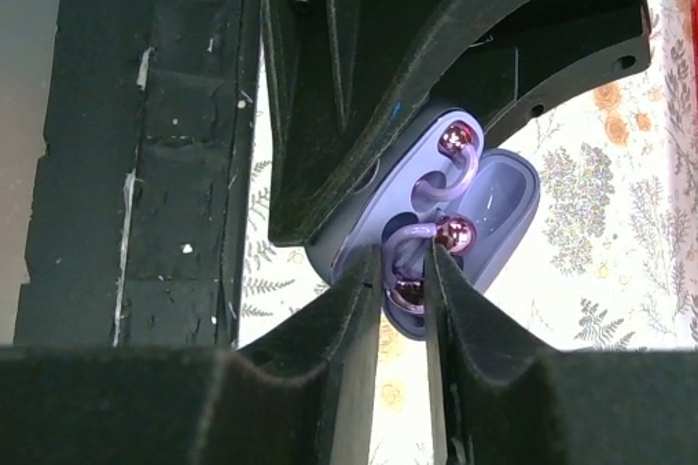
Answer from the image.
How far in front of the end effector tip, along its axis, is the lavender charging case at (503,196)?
0.7 in.

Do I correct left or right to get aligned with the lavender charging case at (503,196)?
Right.

